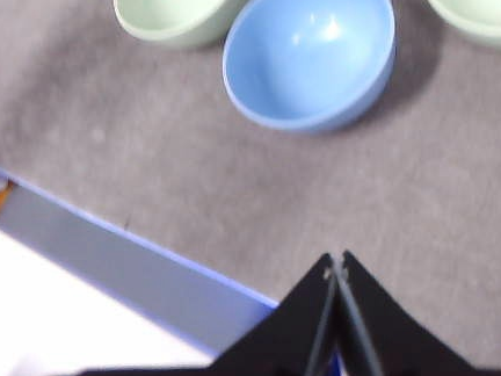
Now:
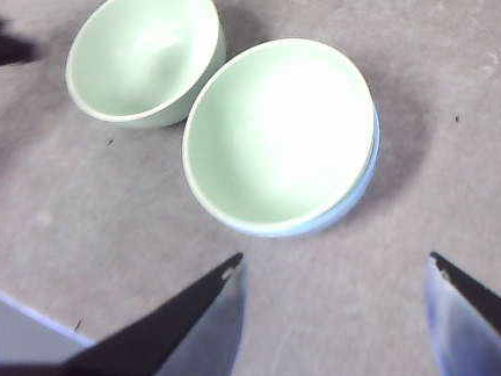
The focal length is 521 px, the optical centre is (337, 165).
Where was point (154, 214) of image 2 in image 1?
[193, 126]
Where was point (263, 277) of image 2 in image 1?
[289, 176]
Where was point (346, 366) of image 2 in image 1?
[363, 248]
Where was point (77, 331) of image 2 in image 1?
[126, 229]
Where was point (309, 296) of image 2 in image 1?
[330, 189]
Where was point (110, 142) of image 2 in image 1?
[154, 65]
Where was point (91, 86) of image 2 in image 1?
[135, 11]
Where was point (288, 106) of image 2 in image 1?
[312, 18]
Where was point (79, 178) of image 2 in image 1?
[128, 99]
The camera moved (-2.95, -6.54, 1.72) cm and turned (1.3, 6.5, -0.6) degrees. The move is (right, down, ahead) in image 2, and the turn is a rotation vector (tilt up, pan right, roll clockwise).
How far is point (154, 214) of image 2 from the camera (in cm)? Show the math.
Same point in image 1: (193, 126)
Lens distortion: small
With the camera's turn undone = (193, 126) rotated by (-1.3, -6.5, 0.6) degrees = (128, 135)
Disparity in y = 135 - 214 = -79 px
Pixels from centre = 135 - 165 = -30 px
Depth = (focal length * move down - pixels from centre * move ahead) / disparity = (521 * (-6.54) - (-30) * 1.72) / (-79) = (-3407.34 - (-51.6)) / (-79) = -3355.74 / (-79) = 42.5 cm
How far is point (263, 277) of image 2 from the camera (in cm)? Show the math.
Same point in image 1: (289, 176)
Lens distortion: small
With the camera's turn undone = (289, 176) rotated by (-1.3, -6.5, 0.6) degrees = (228, 187)
Disparity in y = 187 - 277 = -90 px
Pixels from centre = 187 - 165 = 22 px
Depth = (focal length * move down - pixels from centre * move ahead) / disparity = (521 * (-6.54) - 22 * 1.72) / (-90) = (-3407.34 - 37.84) / (-90) = -3445.18 / (-90) = 38.3 cm
